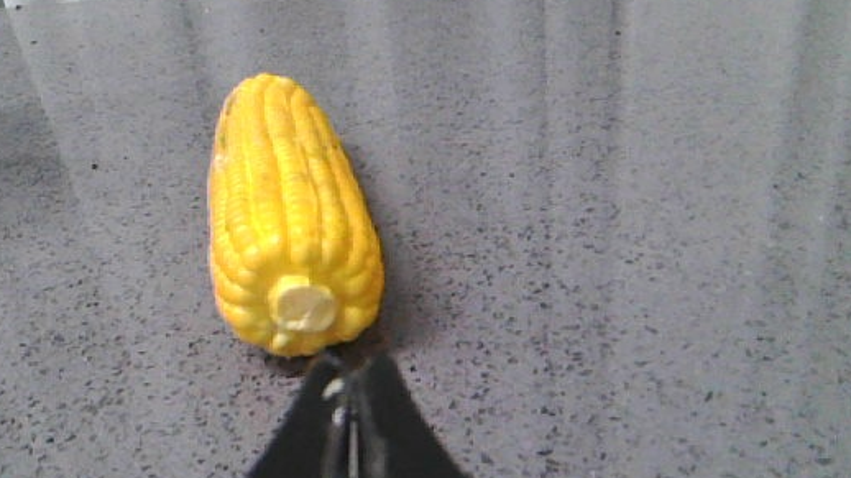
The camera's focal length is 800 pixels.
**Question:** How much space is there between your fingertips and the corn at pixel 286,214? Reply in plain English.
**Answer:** Straight-line range from the fingertips to the corn at pixel 286,214: 111 millimeters.

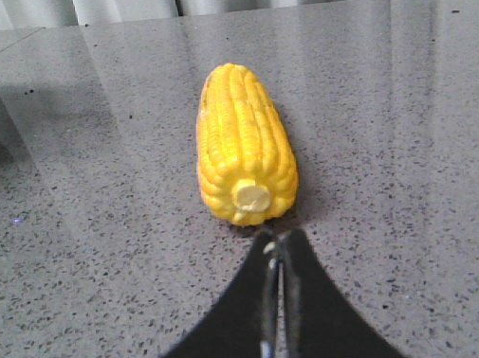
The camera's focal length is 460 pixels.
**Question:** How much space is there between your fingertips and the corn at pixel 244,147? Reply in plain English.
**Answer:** Straight-line range from the fingertips to the corn at pixel 244,147: 108 millimeters.

